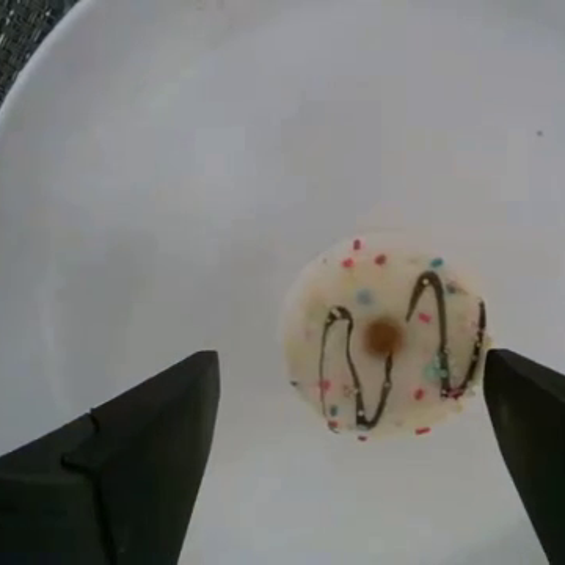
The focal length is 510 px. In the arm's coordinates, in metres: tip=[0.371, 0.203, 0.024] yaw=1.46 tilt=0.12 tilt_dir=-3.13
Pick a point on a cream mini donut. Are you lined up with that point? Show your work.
Cream mini donut: at (385, 333)
Spot straight below the gripper: (356, 376)
Offset right in the picture ≈ 0.006 m
Offset up in the picture ≈ 0.010 m
Picture right, in the arm's axes = (cos(yaw), sin(yaw)) = (cos(1.46), sin(1.46)) = (0.111, 0.994)
Picture up, in the arm's axes = (-sin(yaw), cos(yaw)) = (-0.994, 0.111)
Move = offset right · picture right + offset up · picture up = 0.006 · (0.111, 0.994) + 0.010 · (-0.994, 0.111) = (-0.009, 0.007) m
New position = tip + move = (0.371, 0.203) + (-0.009, 0.007) = (0.362, 0.210) m
Length of the move = √((-0.009)² + 0.007²) = 0.011 m
Lined up (within 0.02 m)? 0.011 < 0.02, so yes
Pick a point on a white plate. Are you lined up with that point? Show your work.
White plate: at (118, 187)
Spot straight below the gripper: (356, 376)
Offset right in the picture ≈ -0.052 m
Offset up in the picture ≈ 0.041 m
Picture right, in the arm's axes = (cos(yaw), sin(yaw)) = (cos(1.46), sin(1.46)) = (0.111, 0.994)
Picture up, in the arm's axes = (-sin(yaw), cos(yaw)) = (-0.994, 0.111)
Move = offset right · picture right + offset up · picture up = -0.052 · (0.111, 0.994) + 0.041 · (-0.994, 0.111) = (-0.047, -0.047) m
New position = tip + move = (0.371, 0.203) + (-0.047, -0.047) = (0.324, 0.156) m
Length of the move = √((-0.047)² + (-0.047)²) = 0.066 m
Lined up (within 0.02 m)? 0.066 ≥ 0.02, so no
